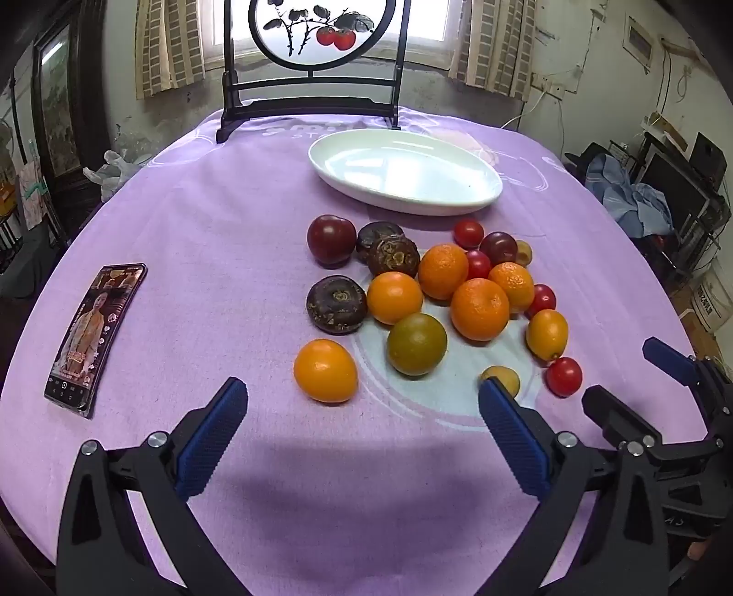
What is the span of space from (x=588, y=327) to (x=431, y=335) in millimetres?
192

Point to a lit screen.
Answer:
(94, 337)

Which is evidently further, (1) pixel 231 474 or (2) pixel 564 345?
(2) pixel 564 345

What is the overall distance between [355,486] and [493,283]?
162mm

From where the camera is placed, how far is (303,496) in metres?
0.126

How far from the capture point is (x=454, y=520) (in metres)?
0.118

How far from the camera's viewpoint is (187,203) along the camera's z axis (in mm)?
285

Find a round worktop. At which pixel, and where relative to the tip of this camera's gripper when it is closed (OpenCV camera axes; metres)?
[193,220], offset (-0.189, -0.125, 0.135)

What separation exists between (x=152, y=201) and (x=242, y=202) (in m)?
0.144

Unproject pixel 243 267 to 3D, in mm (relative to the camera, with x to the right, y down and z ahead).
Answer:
(-103, -30, 229)

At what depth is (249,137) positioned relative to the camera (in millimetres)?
432

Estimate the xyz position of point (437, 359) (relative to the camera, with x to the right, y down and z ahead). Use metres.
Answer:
(0.046, 0.035, 0.163)

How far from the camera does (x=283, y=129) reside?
1.487 ft

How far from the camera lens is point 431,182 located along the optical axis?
1.122 feet

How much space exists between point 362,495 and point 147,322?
20.7cm

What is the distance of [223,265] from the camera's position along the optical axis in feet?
0.749

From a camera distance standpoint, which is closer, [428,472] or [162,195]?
[428,472]

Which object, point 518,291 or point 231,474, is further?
point 518,291

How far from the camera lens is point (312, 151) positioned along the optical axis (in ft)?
1.039
